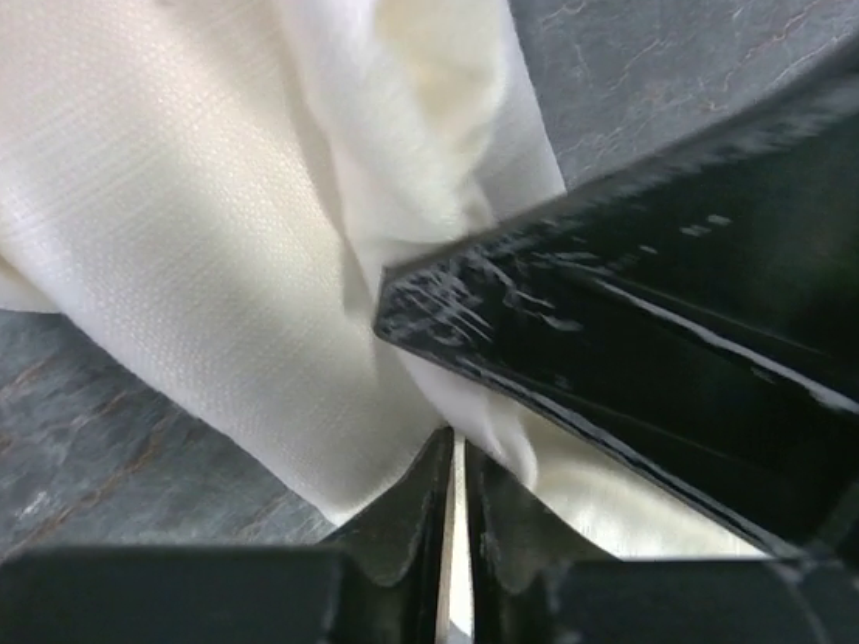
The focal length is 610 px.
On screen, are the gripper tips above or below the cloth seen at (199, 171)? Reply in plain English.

In the photo, the gripper tips are below the cloth seen at (199, 171).

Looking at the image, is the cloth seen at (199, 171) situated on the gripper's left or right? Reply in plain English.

For alignment with the cloth seen at (199, 171), the direction of travel is left.

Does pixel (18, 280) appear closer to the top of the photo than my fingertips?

Yes.

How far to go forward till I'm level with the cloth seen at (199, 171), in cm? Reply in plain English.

Along the gripper's pointing direction, the cloth seen at (199, 171) lies ahead of the fingertips by 0.9 centimetres.

